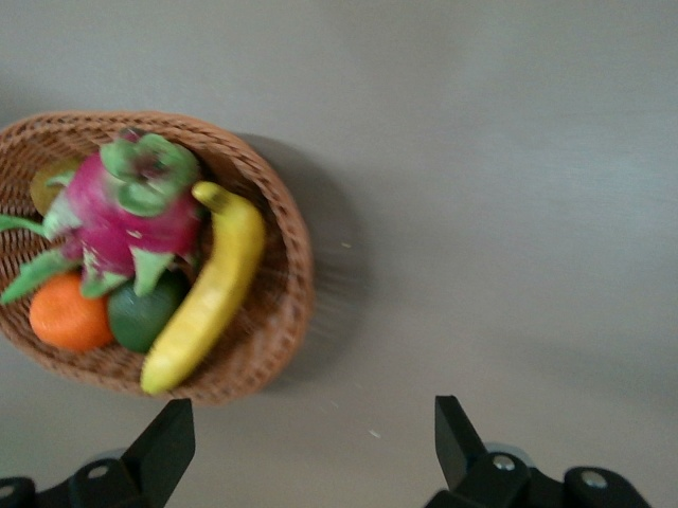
(1) How far must the end effector travel sideways and vertically to aim directly at the banana?
A: right 10 centimetres and up 1 centimetre
B: left 10 centimetres and up 1 centimetre
Solution: B
(2) From the wrist cam's point of view, where is the basket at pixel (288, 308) relative to the gripper's aim, horizontally and vertically?
A: left 3 centimetres and up 0 centimetres
B: right 3 centimetres and up 0 centimetres
Solution: A
(3) how far till the fingertips are even with the banana
A: 29 centimetres
B: 50 centimetres
C: 17 centimetres
D: 10 centimetres
Solution: C
